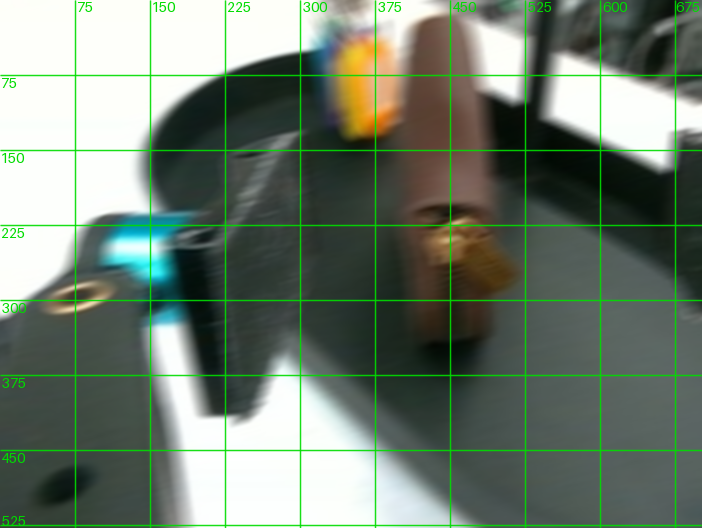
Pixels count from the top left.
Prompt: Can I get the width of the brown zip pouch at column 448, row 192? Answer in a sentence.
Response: Side to side, the width of the brown zip pouch at column 448, row 192 is about 2.5 centimetres.

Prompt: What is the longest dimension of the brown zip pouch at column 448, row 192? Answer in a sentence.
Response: The object referred to as the brown zip pouch at column 448, row 192 is roughly 11.4 centimetres long.

